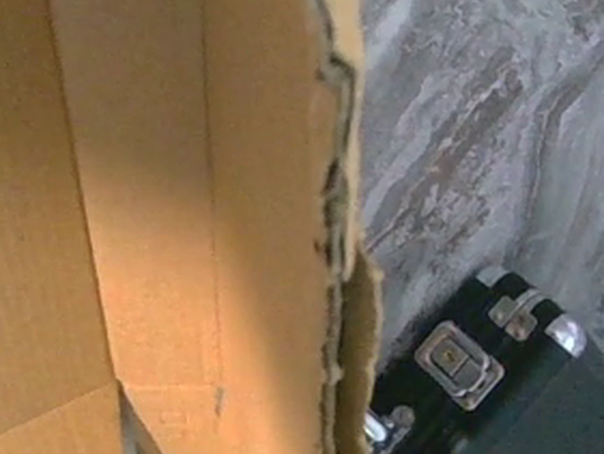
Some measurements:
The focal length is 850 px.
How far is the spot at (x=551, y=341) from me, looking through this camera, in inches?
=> 15.3 in
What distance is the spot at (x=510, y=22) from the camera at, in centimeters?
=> 33.5 cm
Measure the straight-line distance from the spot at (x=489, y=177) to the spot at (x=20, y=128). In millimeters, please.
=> 232 mm
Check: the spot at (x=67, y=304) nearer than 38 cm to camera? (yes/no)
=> Yes
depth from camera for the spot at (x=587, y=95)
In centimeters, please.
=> 40.3 cm
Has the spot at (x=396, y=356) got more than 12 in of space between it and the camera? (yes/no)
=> Yes
